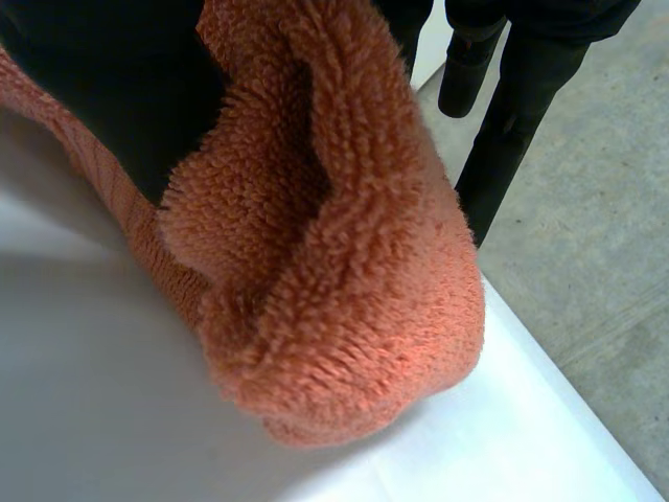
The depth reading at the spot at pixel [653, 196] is 57 cm.
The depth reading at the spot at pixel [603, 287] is 58 cm.
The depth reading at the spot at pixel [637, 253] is 56 cm.
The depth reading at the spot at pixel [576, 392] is 56 cm.
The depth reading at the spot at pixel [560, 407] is 41 cm.
